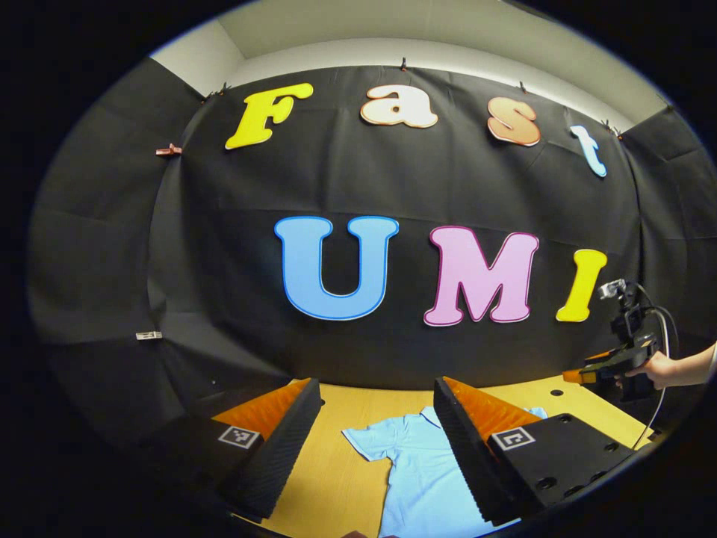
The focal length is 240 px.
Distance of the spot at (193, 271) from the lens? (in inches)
27 inches

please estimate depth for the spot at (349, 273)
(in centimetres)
62 centimetres

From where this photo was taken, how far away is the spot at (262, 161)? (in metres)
0.61 metres

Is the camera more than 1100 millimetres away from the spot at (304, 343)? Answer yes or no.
no

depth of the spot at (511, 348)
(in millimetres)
618 millimetres

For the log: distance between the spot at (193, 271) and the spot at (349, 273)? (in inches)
22 inches

